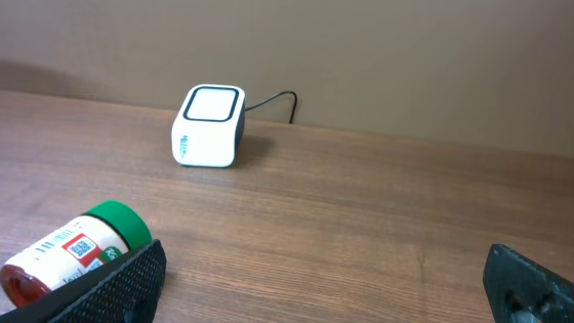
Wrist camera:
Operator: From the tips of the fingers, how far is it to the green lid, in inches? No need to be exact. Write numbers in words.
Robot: eleven inches
